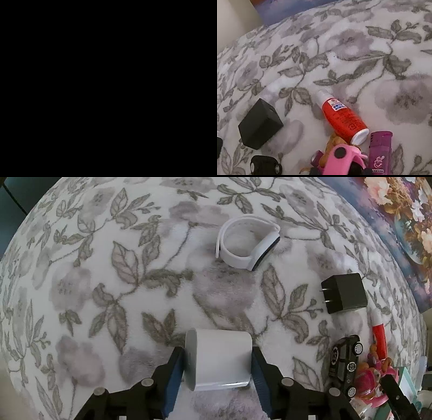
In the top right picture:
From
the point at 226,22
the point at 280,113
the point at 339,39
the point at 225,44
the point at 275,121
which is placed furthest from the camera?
the point at 225,44

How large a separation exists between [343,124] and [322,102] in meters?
0.039

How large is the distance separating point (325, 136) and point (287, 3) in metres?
0.332

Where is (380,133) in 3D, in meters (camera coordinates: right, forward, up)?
(0.050, 0.144, -0.040)

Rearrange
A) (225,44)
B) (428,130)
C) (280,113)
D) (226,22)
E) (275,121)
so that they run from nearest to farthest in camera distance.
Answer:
1. (428,130)
2. (275,121)
3. (280,113)
4. (226,22)
5. (225,44)

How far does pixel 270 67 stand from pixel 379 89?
0.644 ft

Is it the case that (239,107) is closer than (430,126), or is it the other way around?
(430,126)

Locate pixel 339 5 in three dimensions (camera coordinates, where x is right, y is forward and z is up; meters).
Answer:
(0.027, 0.330, 0.172)

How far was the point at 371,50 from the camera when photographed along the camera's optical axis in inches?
8.61

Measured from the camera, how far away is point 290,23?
1.207 ft

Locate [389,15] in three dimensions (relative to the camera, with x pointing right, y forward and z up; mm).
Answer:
(100, 252, 122)

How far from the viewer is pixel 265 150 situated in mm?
199

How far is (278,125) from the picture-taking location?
0.200 m

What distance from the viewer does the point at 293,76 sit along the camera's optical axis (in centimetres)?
25.2

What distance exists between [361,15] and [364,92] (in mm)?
160

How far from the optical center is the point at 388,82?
18.1 cm

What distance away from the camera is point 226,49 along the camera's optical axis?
1.631 ft

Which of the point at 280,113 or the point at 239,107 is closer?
the point at 280,113

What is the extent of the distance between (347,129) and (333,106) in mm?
30

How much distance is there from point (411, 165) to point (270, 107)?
7.06 inches

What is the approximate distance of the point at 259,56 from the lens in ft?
1.117

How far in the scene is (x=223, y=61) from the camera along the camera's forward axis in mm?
441

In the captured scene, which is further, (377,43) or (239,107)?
(239,107)
